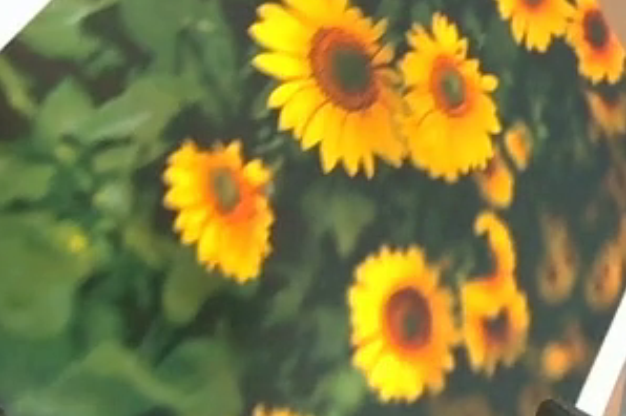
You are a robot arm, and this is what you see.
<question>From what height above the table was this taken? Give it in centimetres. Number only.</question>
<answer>23.3</answer>
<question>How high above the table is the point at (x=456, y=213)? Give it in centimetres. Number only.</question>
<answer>0.0</answer>
